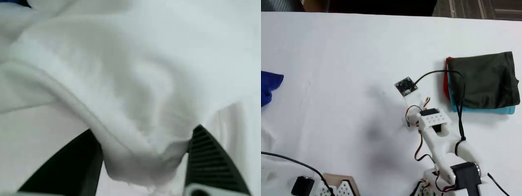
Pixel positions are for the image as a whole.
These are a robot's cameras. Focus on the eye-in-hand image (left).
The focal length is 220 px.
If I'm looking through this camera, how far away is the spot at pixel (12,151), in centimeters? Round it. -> About 17 centimeters from the camera.
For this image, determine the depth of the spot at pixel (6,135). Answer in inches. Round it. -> Roughly 7 inches from the viewpoint.
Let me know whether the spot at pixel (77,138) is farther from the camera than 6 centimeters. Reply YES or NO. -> YES
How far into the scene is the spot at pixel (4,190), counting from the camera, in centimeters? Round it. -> The camera is 18 centimeters from the spot at pixel (4,190).
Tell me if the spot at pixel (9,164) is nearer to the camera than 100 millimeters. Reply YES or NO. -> NO
